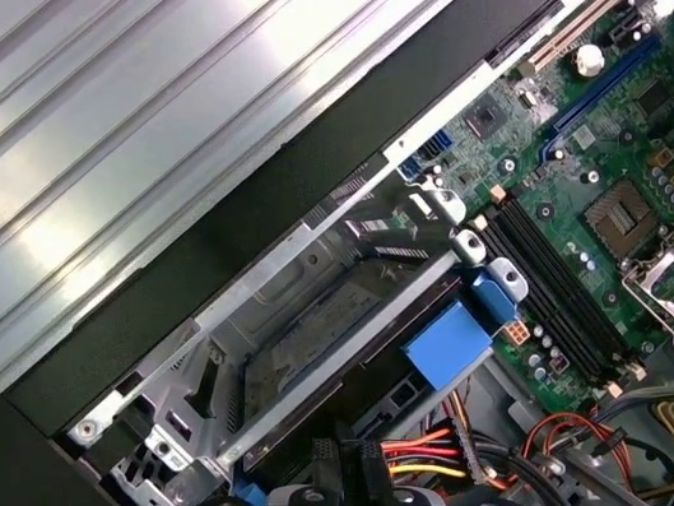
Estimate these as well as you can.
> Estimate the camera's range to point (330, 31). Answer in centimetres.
32.3 cm
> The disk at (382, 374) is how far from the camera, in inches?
6.9 in
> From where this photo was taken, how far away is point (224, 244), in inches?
5.7 in
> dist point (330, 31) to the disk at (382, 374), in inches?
9.3 in
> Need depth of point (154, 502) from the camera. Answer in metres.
0.150 m
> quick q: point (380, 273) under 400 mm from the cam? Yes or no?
yes
